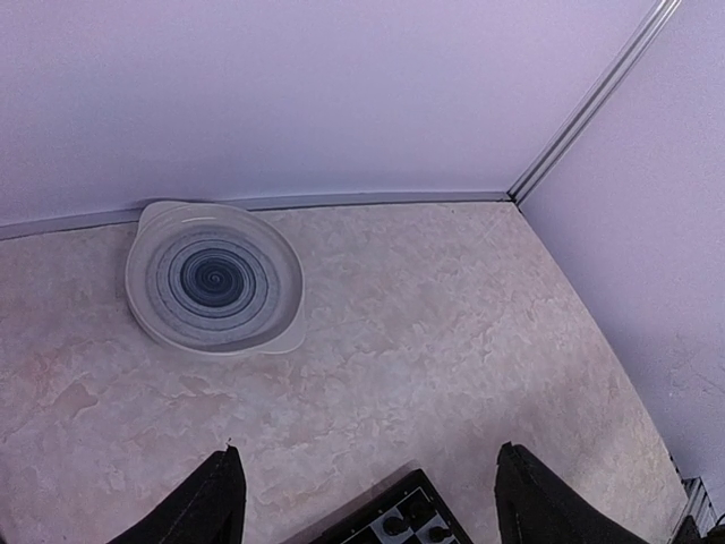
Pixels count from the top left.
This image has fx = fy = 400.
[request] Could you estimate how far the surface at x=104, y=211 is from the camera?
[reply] approximately 40.5 cm
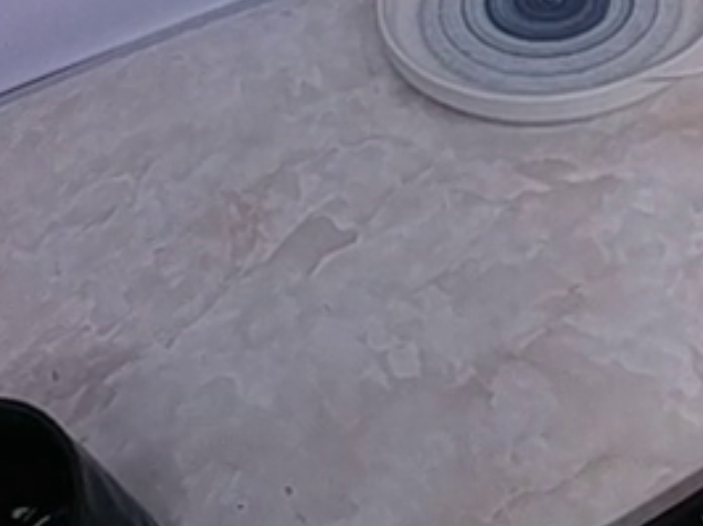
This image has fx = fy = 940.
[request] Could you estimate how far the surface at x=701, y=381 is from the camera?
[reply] approximately 34.1 cm
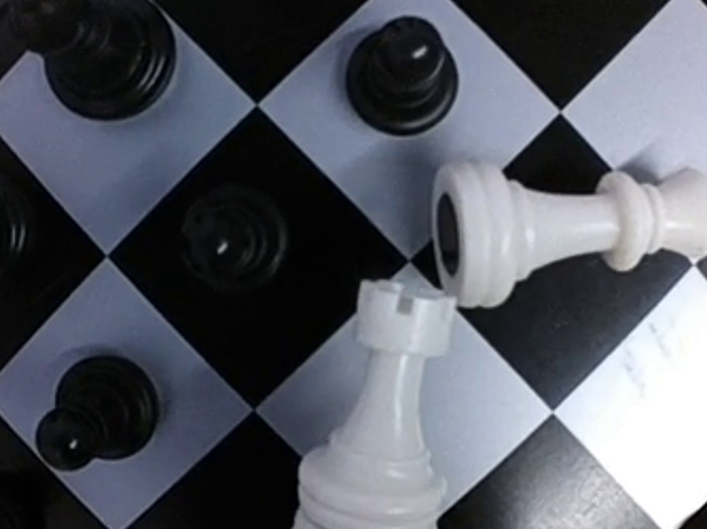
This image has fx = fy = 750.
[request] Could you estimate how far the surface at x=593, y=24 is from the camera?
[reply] approximately 10.6 cm
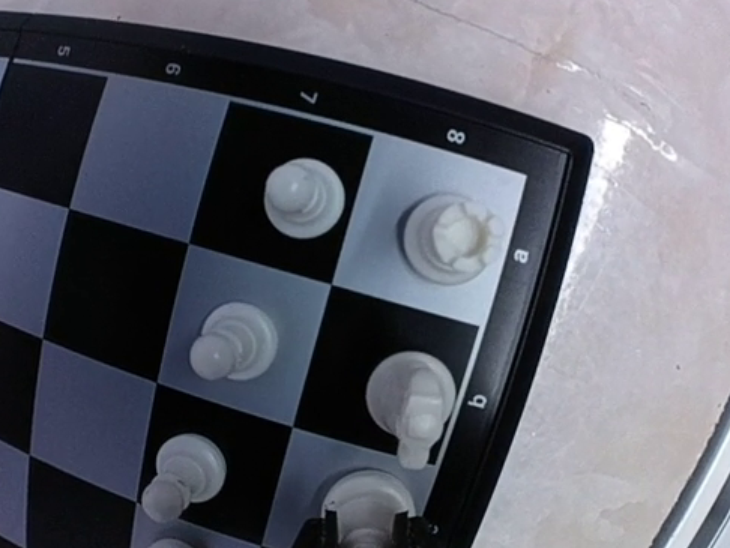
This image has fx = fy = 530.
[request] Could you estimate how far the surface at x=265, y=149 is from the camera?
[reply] approximately 10.6 cm
